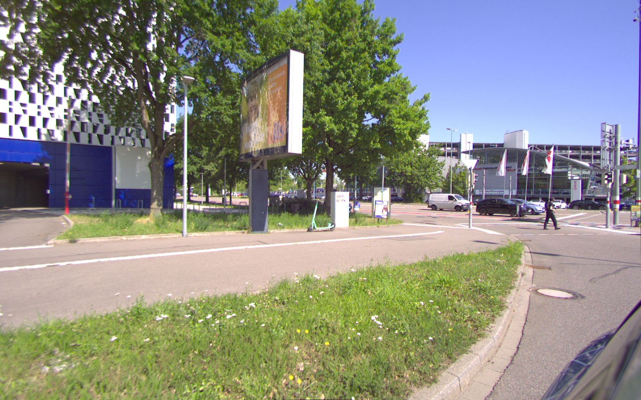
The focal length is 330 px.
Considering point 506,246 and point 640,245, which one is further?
point 640,245

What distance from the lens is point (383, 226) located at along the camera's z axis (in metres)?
15.9

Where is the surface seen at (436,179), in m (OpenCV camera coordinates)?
(22.34, -2.98, 61.52)

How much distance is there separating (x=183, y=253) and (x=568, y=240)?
44.3ft

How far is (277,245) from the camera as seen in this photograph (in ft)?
29.1

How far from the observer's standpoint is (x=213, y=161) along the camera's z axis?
5050 centimetres

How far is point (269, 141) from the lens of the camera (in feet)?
34.4

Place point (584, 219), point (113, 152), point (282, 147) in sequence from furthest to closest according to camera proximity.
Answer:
point (584, 219)
point (113, 152)
point (282, 147)

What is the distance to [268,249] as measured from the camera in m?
8.22

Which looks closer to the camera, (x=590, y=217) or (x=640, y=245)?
(x=640, y=245)

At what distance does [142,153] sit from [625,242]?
78.1ft

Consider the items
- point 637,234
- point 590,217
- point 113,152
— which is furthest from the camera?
point 590,217

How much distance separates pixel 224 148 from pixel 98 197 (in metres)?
12.3

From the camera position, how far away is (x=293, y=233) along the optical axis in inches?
451

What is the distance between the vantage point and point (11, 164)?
80.6 ft

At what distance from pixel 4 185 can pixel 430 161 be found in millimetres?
57840

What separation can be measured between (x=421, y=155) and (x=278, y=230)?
54656 millimetres

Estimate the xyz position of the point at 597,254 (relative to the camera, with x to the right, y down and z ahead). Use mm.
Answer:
(7932, 1575, 9357)

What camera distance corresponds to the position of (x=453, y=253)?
25.6 ft

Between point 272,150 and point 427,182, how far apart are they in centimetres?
5558

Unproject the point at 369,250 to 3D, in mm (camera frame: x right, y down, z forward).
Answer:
(1378, 1338, 8549)

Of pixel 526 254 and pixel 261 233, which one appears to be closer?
pixel 526 254

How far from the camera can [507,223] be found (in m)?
21.8
